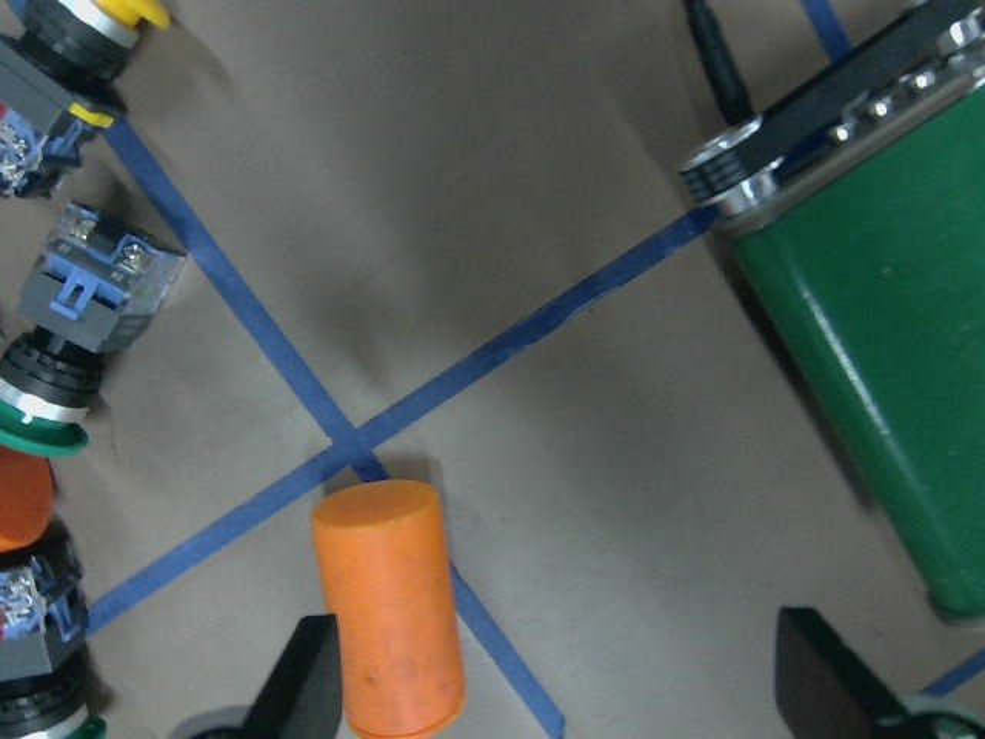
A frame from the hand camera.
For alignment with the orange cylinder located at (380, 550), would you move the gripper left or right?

left

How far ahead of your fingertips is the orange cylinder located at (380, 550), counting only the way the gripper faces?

7.6cm

